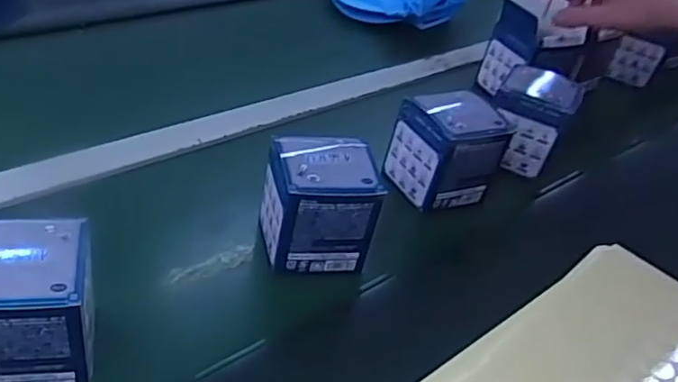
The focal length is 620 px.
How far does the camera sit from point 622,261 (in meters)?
0.639

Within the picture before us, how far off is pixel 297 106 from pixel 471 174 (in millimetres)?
242

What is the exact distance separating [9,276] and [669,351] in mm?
525

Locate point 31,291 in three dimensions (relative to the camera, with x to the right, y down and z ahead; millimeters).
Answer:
(-183, 59, 348)

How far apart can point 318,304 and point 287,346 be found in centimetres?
5.5

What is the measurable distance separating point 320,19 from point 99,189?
547 mm

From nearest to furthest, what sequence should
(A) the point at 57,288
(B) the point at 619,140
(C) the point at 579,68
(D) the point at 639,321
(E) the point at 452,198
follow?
(A) the point at 57,288 < (D) the point at 639,321 < (E) the point at 452,198 < (C) the point at 579,68 < (B) the point at 619,140

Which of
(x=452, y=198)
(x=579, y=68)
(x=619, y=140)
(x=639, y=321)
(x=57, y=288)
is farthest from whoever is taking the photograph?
(x=619, y=140)

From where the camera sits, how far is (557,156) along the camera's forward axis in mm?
1136

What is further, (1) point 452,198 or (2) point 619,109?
(2) point 619,109

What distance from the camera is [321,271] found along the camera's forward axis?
1.788 ft

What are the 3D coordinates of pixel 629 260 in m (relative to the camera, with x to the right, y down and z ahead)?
(0.278, 0.070, 0.641)

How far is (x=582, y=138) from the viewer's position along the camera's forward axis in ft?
3.612

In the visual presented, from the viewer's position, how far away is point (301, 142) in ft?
1.773

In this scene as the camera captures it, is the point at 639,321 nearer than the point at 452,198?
Yes

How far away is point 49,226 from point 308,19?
0.753 meters

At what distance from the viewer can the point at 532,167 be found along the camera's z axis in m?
0.730

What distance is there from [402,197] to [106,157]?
1.013 ft

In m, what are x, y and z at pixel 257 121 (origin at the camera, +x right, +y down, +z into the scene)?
(-0.098, -0.080, 0.728)

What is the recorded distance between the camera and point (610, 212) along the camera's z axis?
40.43 inches

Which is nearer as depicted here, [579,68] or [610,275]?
[610,275]

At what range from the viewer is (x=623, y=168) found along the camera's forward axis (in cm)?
102.2

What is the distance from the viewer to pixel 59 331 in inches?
14.12
